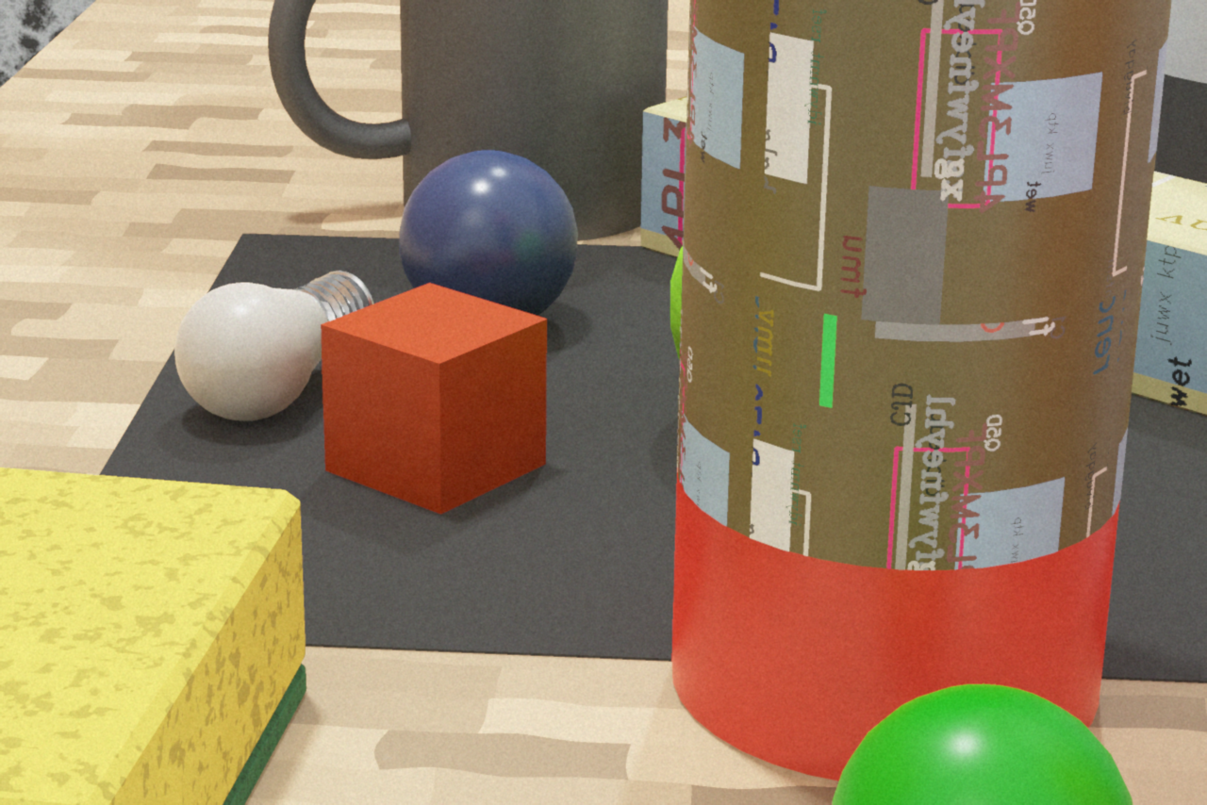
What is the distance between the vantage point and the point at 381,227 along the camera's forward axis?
677 mm

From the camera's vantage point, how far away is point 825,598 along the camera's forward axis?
0.41m

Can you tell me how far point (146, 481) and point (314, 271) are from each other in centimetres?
21.8

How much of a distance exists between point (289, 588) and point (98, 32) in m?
0.48

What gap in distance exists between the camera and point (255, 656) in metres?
0.41

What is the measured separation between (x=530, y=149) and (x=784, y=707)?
0.27 meters

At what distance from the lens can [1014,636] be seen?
0.41 meters

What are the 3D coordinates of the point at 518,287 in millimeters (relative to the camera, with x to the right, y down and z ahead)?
(-20, -27, 585)

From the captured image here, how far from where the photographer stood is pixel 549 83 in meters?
0.65

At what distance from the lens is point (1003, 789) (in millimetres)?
342

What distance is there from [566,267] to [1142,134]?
22.3 centimetres

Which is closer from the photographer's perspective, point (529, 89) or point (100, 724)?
point (100, 724)

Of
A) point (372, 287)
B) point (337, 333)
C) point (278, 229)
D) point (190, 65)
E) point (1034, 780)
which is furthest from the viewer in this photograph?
point (190, 65)

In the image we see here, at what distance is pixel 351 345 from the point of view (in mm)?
512

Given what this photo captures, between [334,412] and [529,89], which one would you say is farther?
[529,89]

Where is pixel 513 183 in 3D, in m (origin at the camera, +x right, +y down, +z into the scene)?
(-0.021, -0.051, 0.584)

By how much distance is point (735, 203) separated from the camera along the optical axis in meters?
0.39
